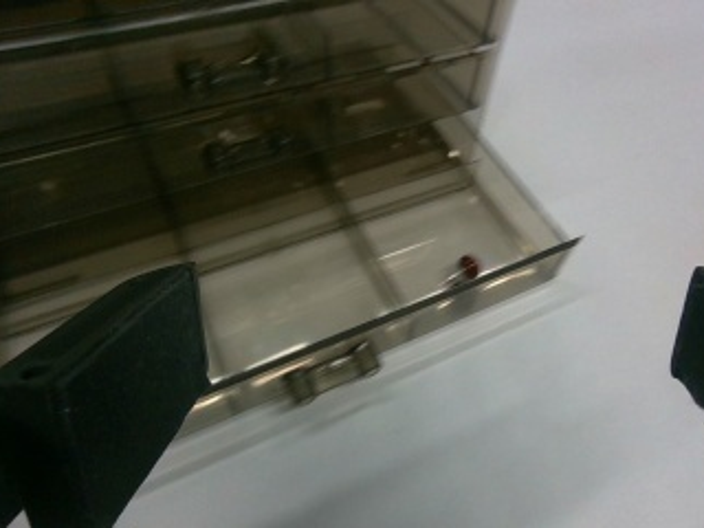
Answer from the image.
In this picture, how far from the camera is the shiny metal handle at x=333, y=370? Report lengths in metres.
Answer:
0.178 metres
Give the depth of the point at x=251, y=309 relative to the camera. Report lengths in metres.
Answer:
0.207 metres
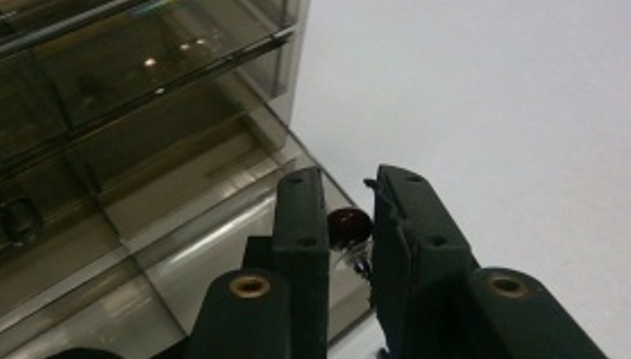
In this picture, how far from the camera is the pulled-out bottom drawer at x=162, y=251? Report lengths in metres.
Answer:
0.190 metres
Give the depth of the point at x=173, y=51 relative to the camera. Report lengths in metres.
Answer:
0.137 metres
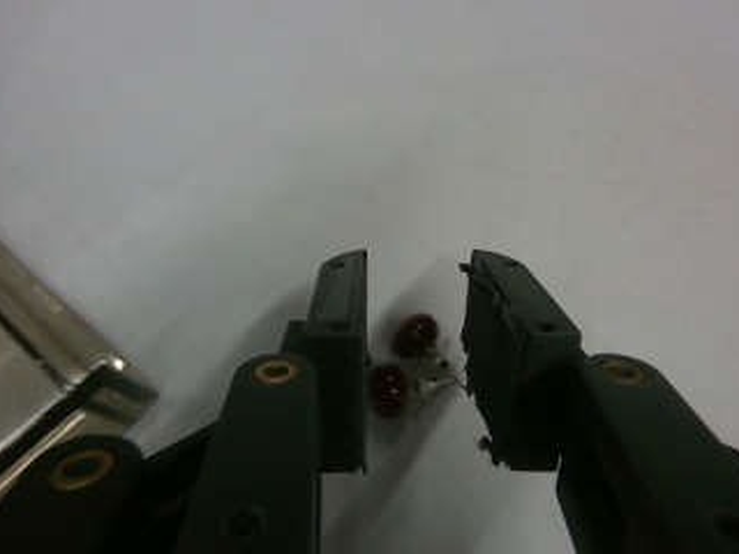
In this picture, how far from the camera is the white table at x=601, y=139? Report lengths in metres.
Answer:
0.147 metres
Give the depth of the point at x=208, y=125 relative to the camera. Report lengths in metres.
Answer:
0.137 metres
